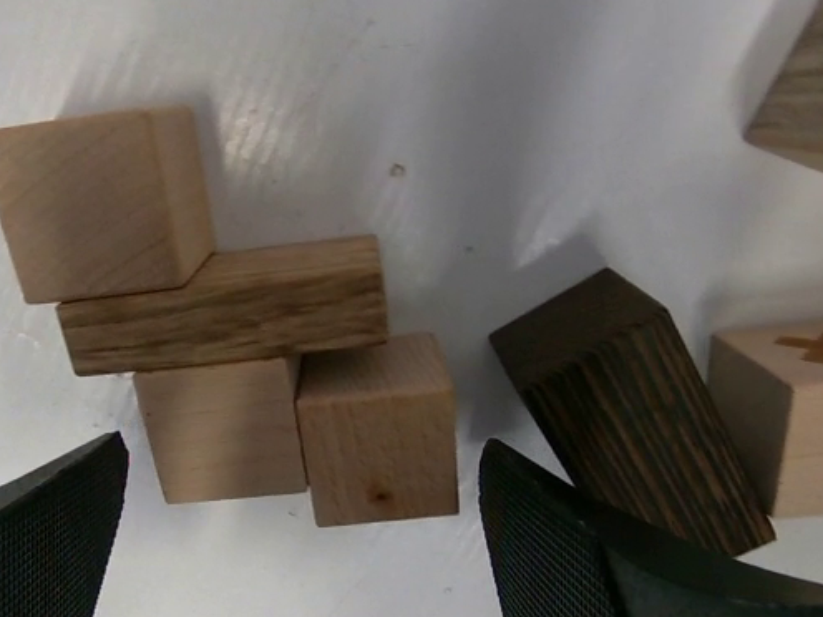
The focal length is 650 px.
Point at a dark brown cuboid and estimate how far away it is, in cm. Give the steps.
Pixel: (598, 362)
Edges: (569, 472), (708, 393)
Span in the image = √((708 - 569)² + (472 - 393)²) = 160 px
Physical span ≈ 2.9 cm
Distance from the camera = focal length · physical span / span in the image = 650 · 2.9 / 160 = 11.8 cm
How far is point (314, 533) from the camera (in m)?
0.171
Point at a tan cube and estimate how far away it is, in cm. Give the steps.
Pixel: (100, 196)
Edges: (84, 116), (110, 293)
Span in the image = √((110 - 84)² + (293 - 116)²) = 179 px
Physical span ≈ 2.9 cm
Distance from the camera = focal length · physical span / span in the image = 650 · 2.9 / 179 = 10.5 cm
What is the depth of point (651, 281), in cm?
14.1
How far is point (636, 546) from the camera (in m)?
0.085
